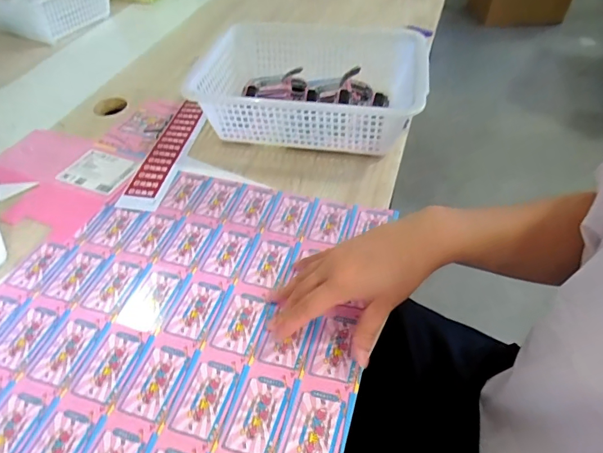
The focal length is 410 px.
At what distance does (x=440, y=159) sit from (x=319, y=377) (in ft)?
5.268

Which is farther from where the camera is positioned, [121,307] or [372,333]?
[121,307]

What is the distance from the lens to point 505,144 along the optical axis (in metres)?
1.918

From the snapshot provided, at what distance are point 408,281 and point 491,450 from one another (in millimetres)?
193

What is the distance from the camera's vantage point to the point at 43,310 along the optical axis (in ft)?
1.534

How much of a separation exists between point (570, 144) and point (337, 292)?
2.031 metres

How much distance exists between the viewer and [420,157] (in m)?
1.751

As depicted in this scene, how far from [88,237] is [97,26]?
80.6 cm

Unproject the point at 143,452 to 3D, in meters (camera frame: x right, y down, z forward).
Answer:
(-0.141, 0.201, 0.367)

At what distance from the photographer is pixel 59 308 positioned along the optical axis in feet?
1.538

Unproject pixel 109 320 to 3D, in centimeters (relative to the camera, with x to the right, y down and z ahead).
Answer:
(-21.3, 10.4, 45.6)

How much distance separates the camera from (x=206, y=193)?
59.3 centimetres

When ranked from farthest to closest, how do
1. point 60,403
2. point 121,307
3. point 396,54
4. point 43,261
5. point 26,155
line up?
1. point 396,54
2. point 26,155
3. point 43,261
4. point 121,307
5. point 60,403

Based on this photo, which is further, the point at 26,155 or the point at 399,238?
the point at 26,155

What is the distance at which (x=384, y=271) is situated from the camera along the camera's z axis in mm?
379

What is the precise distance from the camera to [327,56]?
730 mm

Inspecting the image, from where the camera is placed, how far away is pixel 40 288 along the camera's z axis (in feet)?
1.611

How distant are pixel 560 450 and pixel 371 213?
318mm

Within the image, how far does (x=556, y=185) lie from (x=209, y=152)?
69.53 inches

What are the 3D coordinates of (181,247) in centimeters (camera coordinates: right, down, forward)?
(-15.3, 2.6, 52.4)

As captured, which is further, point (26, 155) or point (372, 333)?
point (26, 155)

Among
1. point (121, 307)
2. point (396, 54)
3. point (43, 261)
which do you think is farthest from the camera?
point (396, 54)

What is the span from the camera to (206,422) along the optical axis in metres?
0.382
